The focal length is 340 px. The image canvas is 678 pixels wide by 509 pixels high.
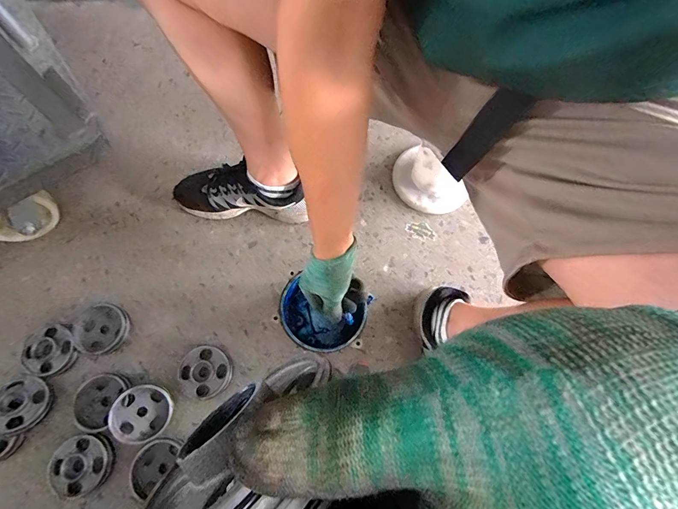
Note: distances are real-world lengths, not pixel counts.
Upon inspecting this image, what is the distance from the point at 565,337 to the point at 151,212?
2.515ft

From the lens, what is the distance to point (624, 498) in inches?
2.64

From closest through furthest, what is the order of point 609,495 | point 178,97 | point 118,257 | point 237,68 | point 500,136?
point 609,495 < point 500,136 < point 237,68 < point 118,257 < point 178,97

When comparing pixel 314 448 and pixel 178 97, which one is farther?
pixel 178 97

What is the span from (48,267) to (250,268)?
38.2 cm

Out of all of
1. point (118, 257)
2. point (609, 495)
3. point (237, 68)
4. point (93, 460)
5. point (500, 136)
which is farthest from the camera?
point (118, 257)

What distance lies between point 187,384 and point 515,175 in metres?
0.590

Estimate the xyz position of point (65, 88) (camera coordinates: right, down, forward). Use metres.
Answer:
(-0.422, -0.255, 0.524)

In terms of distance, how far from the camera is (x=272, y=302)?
0.652m

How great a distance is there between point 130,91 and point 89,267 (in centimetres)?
43.8

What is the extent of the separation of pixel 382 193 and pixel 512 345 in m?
0.667

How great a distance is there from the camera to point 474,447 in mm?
75

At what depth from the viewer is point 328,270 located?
463mm

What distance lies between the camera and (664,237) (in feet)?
0.779

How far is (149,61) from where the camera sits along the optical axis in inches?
33.10

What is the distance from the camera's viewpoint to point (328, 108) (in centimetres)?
32.5

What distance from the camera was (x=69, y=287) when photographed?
2.119 ft

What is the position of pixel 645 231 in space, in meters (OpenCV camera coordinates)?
(0.224, -0.017, 0.248)

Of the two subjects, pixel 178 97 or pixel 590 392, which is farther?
pixel 178 97

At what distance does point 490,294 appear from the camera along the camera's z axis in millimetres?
667

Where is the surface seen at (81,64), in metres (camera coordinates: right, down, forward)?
(-0.617, -0.453, 0.813)

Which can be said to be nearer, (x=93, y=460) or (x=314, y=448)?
(x=314, y=448)

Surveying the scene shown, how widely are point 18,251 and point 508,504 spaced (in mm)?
880
